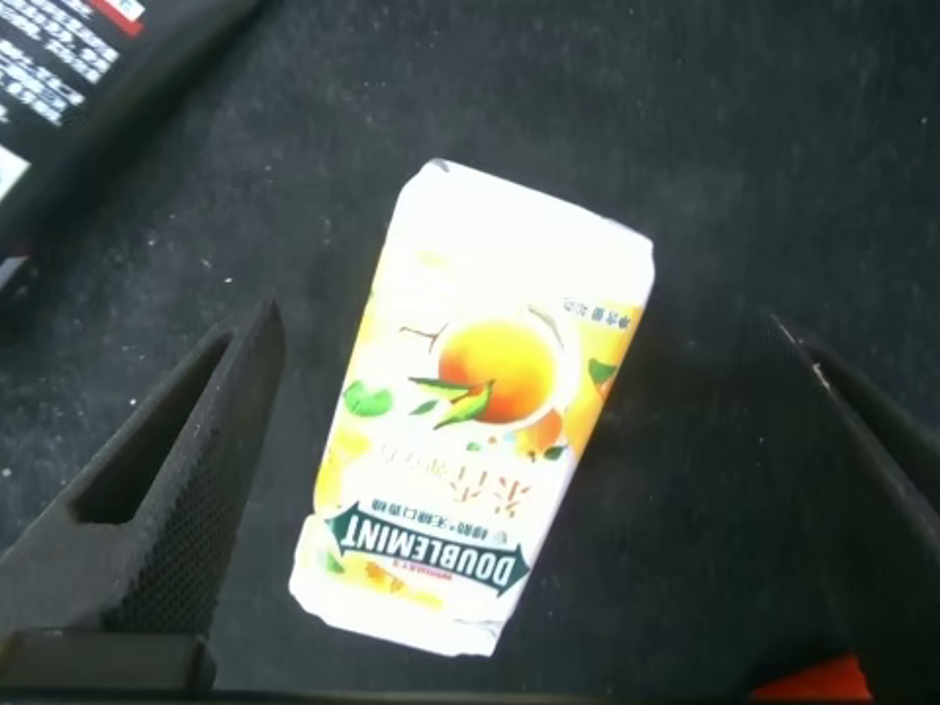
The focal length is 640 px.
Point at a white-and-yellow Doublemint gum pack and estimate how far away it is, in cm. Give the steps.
Pixel: (480, 459)
Edge pixels: (345, 379), (580, 457)
Size in the image = sqrt((580 - 345)^2 + (457 - 379)^2) = 248 px
True size: about 4.0 cm
Distance from the camera = focal length * true size / size in the image = 640 * 4.0 / 248 = 10.3 cm
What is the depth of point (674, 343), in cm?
13.7
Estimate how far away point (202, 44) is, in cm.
11.4
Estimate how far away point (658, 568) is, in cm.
15.7
